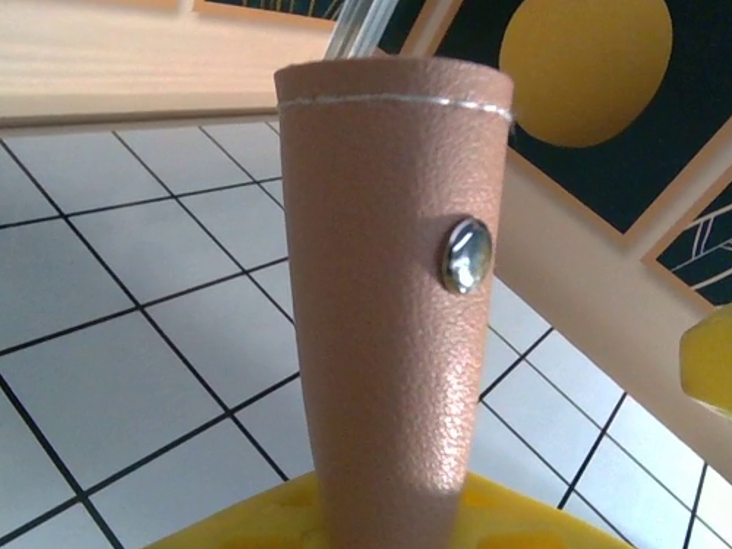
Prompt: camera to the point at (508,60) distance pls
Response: Around 66.6 cm

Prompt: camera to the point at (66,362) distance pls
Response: Around 34.0 cm

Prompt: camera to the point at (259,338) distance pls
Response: Around 42.7 cm

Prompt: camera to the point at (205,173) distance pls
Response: Around 55.2 cm

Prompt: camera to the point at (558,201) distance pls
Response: Around 66.7 cm

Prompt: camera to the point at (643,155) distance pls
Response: Around 60.9 cm

